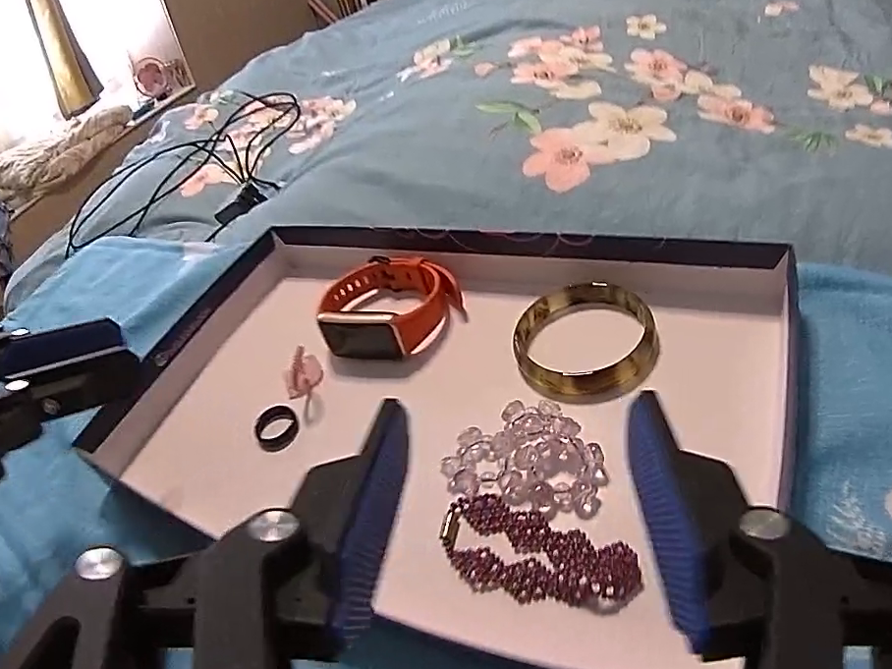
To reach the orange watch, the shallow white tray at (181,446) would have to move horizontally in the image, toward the right.
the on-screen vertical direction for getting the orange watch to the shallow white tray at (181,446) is down
